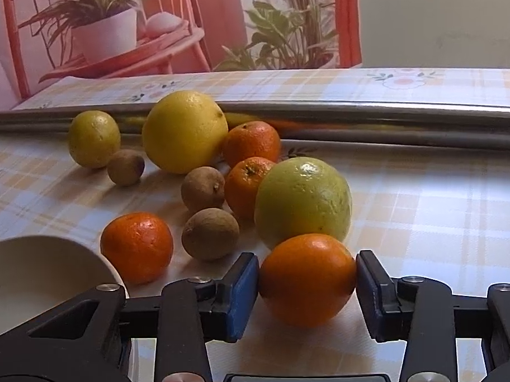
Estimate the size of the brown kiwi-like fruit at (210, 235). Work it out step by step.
Real span ≈ 2.7 cm
Endpoints: (210, 208), (210, 261)
Span in the image = 261 − 208 = 53 px
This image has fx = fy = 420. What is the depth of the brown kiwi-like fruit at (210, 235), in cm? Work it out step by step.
Depth = focal length × real span / span in the image = 420 × 2.7 / 53 = 21.4 cm
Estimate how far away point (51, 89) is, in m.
0.598
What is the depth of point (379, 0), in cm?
125.4
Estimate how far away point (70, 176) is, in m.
0.316
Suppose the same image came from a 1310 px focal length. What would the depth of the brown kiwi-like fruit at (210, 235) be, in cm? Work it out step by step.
Depth = focal length × real span / span in the image = 1310 × 2.7 / 53 = 66.7 cm
